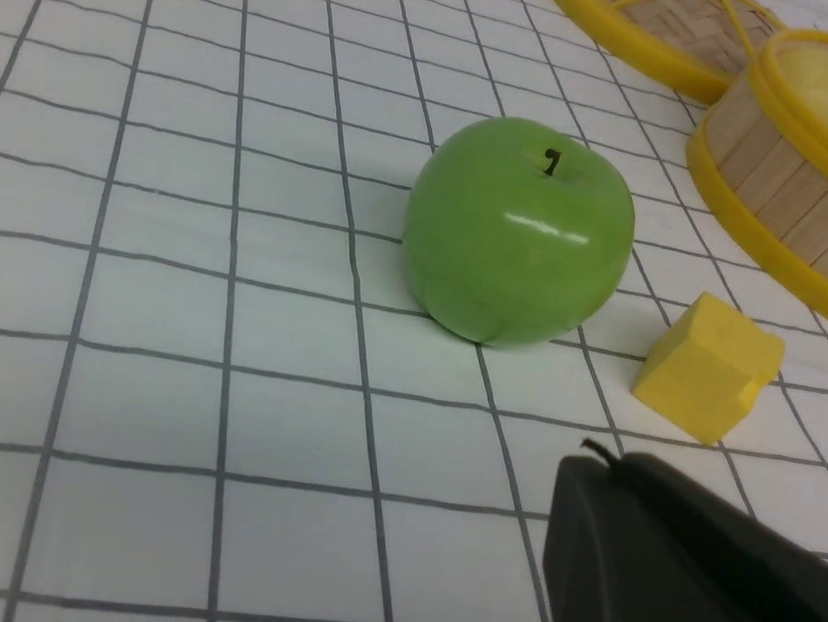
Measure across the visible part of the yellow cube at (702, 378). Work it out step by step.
Real size ≈ 4.7 cm
Edge pixels: (673, 422), (745, 316)
Apparent size = √((745 - 673)² + (422 - 316)²) = 128 px
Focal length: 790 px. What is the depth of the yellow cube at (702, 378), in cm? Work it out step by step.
Distance = focal length · real size / apparent size = 790 · 4.7 / 128 = 29.0 cm
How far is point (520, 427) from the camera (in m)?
0.271
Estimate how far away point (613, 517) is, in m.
0.097
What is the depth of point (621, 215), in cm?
26.1
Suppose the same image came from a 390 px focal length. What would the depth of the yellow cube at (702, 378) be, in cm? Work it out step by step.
Distance = focal length · real size / apparent size = 390 · 4.7 / 128 = 14.3 cm
